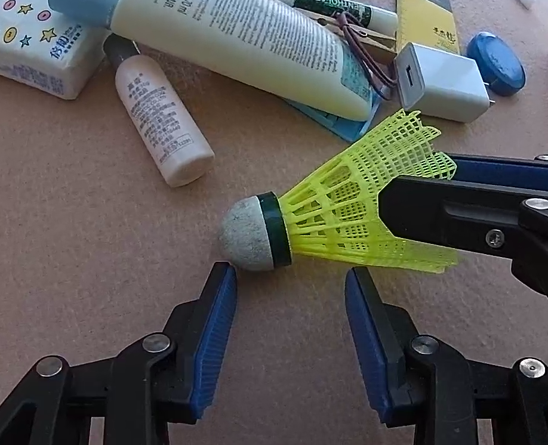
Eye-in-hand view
**Question:** From where this photo was taken, how far away is the white charger at (442, 81)? Measure in cm. Round it. Just the number.
**Answer:** 16

**Question:** How distant is the white charger at (442, 81) from the blue disc at (496, 64)? Measure in cm. Round it. Just the number.
**Answer:** 8

**Question:** 30 cm: is the surface at (113, 306) farther than that from the camera?
**Answer:** no

**Question:** Compare the depth of the tissue pack at (21, 27) and the yellow notepad at (430, 21). Which is farther?
**Answer:** yellow notepad

**Question:** Need depth of the small pink bottle at (161, 123) from the camera. Measure in cm. Round it. Just the number.
**Answer:** 12

